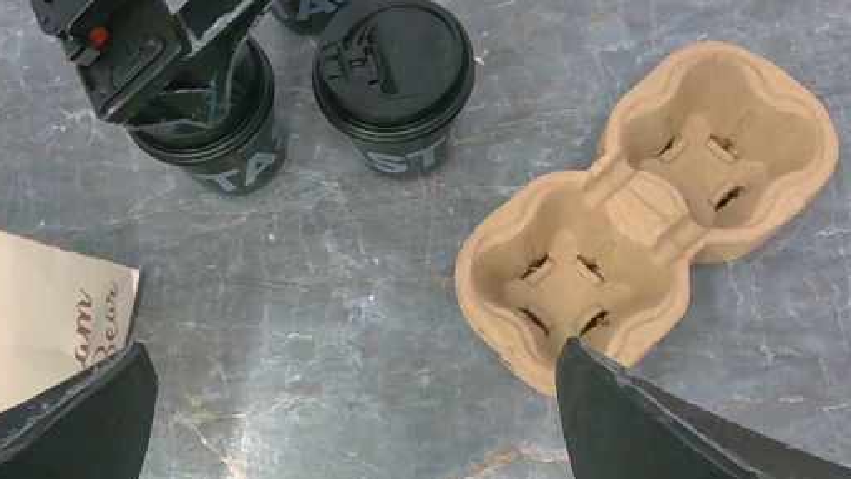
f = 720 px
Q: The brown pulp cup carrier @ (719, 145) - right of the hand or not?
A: Yes.
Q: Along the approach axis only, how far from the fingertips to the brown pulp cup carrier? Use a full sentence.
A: The remaining forward travel before the fingers are even with the brown pulp cup carrier is 24.4 cm.
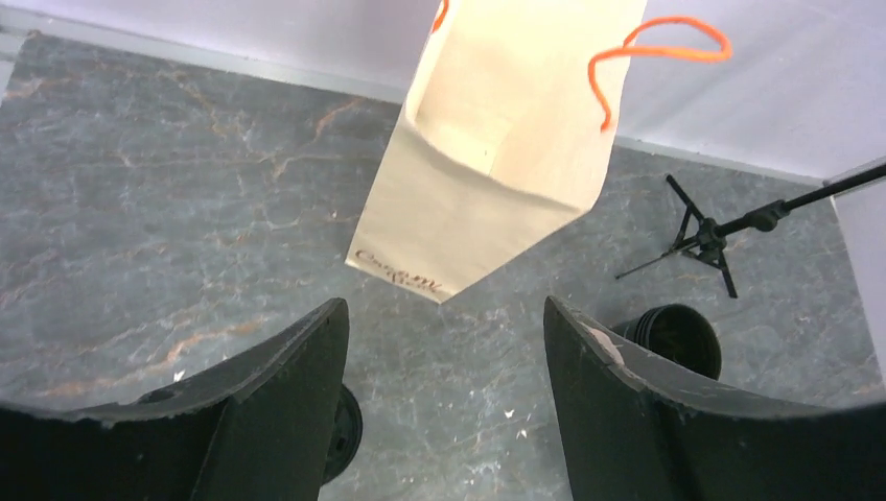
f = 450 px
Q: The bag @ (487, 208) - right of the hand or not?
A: Yes.
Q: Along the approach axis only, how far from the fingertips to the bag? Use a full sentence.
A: The remaining forward travel before the fingers are even with the bag is 10.9 cm.
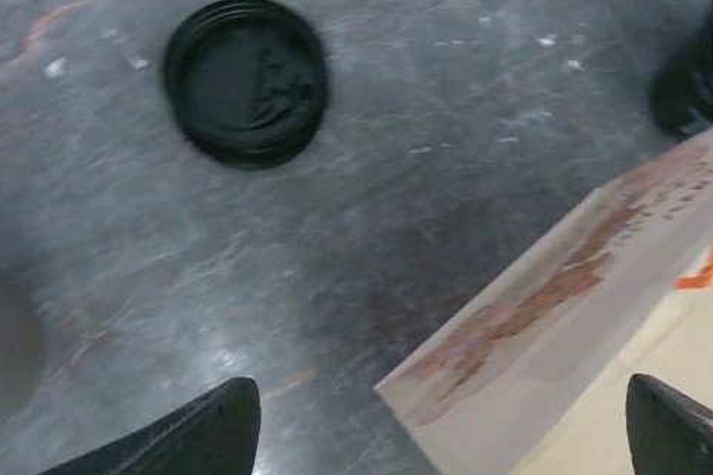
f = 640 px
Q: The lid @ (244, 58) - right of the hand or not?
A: No.
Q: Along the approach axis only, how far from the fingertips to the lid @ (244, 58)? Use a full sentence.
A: The remaining forward travel before the fingers are even with the lid @ (244, 58) is 26.7 cm.
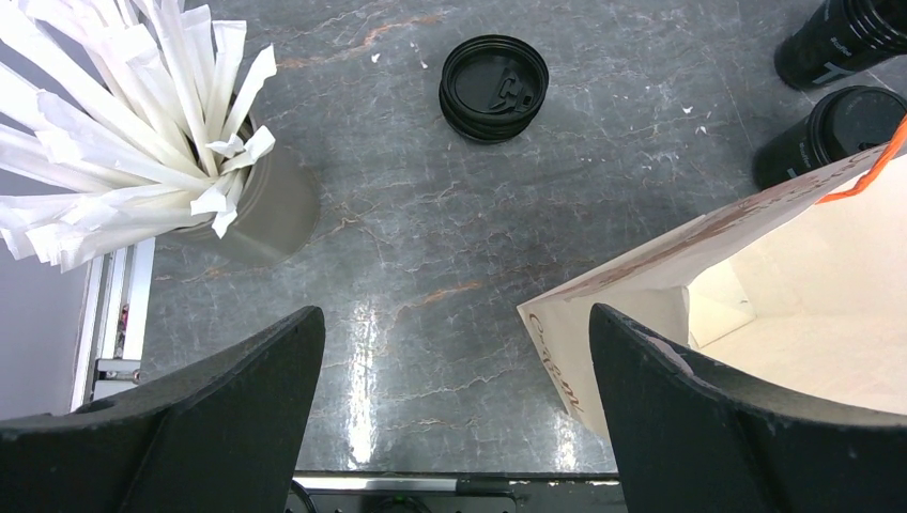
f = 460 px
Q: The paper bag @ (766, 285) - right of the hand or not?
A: Yes.
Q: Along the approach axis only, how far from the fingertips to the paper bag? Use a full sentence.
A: The remaining forward travel before the fingers are even with the paper bag is 15.7 cm.
